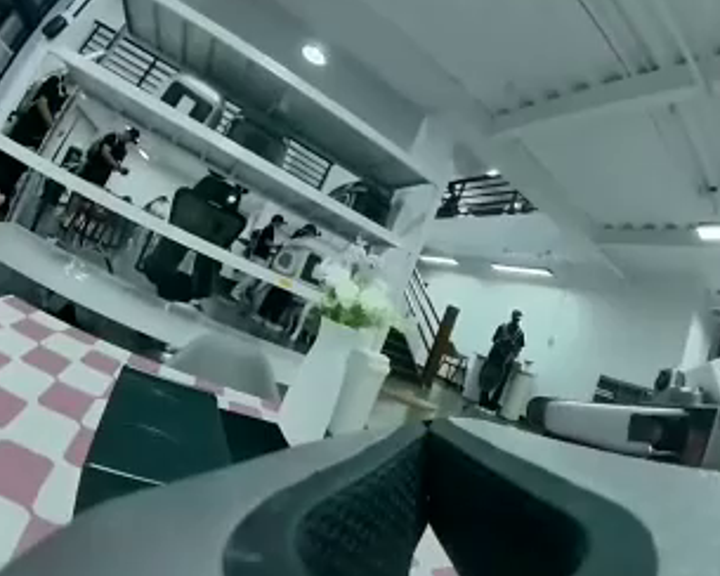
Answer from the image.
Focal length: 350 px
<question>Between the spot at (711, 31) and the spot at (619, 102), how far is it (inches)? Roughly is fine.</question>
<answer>Around 27 inches.</answer>
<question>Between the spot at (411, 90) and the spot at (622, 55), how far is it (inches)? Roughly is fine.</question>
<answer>Around 59 inches.</answer>
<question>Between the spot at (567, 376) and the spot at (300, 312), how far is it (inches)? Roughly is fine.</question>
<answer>Around 146 inches.</answer>
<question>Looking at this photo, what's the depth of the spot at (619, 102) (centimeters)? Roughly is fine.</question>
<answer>Roughly 162 centimeters.</answer>
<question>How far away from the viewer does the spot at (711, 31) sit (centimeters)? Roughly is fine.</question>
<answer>99 centimeters.</answer>
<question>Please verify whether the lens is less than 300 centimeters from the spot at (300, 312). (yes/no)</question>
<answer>no</answer>
